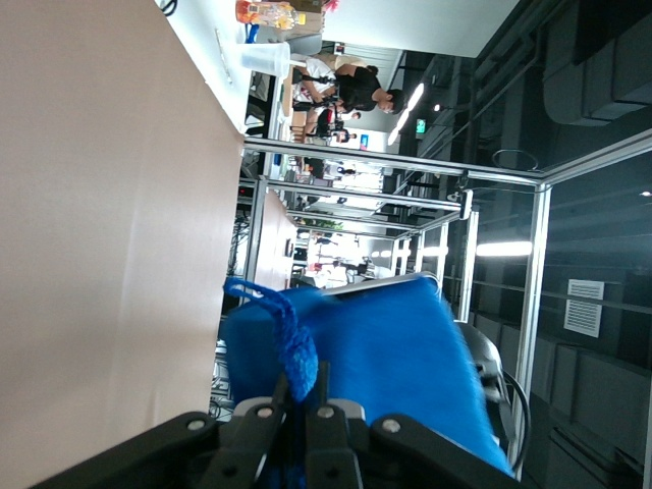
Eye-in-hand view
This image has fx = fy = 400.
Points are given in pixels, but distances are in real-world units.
Measure point column 88, row 248 to point column 400, row 346, straight line. A rough figure will do. -> 582 millimeters
Let me know the depth of the towel at column 367, row 368. A rough figure will do. -> 175 millimeters
What is the depth value of point column 79, row 143? A rough figure will do. -> 553 millimeters
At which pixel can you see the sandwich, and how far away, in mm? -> Not in this picture
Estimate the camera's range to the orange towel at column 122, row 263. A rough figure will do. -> No orange towel in view
